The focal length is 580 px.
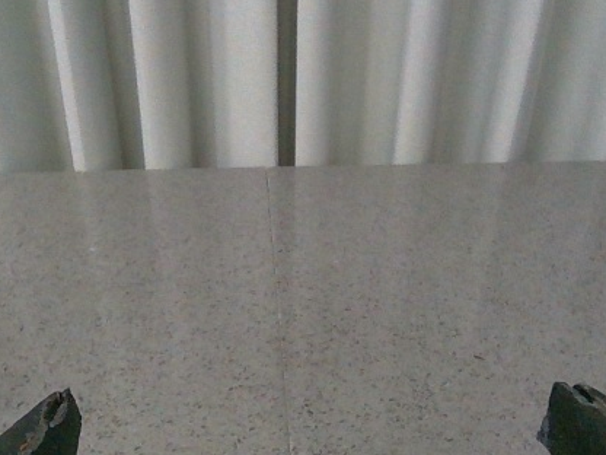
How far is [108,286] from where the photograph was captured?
1.439 feet

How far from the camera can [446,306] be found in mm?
432

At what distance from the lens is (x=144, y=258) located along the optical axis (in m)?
0.48

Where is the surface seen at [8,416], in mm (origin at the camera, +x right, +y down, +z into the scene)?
(-167, 106, 306)

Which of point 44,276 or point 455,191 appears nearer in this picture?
point 44,276

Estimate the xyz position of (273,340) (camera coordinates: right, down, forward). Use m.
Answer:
(-0.020, 0.076, 0.384)

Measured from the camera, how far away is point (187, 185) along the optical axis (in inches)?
25.17

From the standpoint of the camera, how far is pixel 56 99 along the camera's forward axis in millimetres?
693

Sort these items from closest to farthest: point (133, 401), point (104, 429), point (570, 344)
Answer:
point (104, 429) < point (133, 401) < point (570, 344)

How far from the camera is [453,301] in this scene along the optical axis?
0.44m

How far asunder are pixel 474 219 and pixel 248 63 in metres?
0.29

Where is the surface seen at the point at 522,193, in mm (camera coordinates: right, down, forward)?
(231, -35, 644)

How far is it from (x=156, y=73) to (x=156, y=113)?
45 mm

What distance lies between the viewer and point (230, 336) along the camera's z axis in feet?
1.26

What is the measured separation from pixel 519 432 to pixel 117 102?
0.57m

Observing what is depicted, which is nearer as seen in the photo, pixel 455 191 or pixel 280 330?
pixel 280 330

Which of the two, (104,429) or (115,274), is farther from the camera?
(115,274)

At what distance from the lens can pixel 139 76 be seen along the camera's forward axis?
65.6cm

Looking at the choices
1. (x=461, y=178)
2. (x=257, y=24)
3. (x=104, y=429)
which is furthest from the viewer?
(x=461, y=178)

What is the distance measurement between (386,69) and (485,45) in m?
0.11

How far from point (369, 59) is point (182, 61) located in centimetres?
21.2

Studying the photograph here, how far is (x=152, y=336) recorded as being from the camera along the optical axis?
1.252ft

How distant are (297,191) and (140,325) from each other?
281 mm
